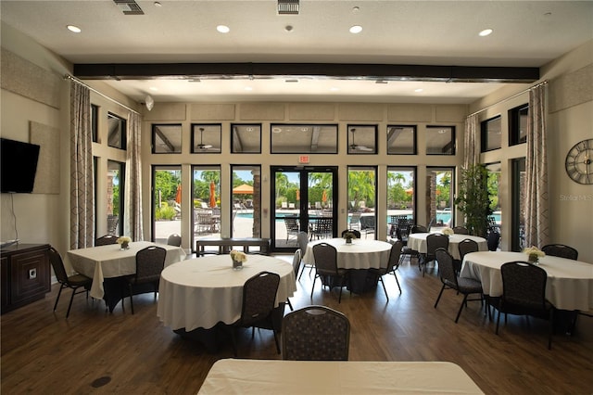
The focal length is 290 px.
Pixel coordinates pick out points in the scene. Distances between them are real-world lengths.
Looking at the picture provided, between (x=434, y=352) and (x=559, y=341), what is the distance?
1563mm

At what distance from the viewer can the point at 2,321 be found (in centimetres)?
377

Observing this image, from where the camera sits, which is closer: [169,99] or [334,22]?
[334,22]

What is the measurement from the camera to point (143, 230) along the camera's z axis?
26.5 ft

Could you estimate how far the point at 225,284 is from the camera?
2938mm

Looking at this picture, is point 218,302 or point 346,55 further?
point 346,55

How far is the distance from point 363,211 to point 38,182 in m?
7.32

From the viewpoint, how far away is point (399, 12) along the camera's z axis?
4109mm

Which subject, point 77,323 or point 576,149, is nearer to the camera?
point 77,323

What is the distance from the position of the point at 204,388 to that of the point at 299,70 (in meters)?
5.46

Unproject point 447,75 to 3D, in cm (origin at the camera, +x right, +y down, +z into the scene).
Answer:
(304, -245, 576)

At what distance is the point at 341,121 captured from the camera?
26.6ft

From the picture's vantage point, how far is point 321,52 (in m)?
5.26

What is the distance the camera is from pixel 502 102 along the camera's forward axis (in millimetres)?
6906

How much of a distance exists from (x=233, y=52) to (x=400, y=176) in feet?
18.5

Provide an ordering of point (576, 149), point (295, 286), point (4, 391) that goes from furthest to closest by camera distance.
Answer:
point (576, 149) → point (295, 286) → point (4, 391)

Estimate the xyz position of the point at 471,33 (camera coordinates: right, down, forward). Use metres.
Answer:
(2.84, -2.66, 4.66)

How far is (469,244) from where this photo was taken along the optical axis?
4.84 m

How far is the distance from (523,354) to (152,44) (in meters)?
6.85

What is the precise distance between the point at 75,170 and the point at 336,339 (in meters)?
5.97

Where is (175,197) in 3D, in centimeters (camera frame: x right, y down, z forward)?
(-351, 1, 834)

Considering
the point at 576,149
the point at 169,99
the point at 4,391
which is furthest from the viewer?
the point at 169,99

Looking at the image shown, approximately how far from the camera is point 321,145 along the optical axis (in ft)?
27.1
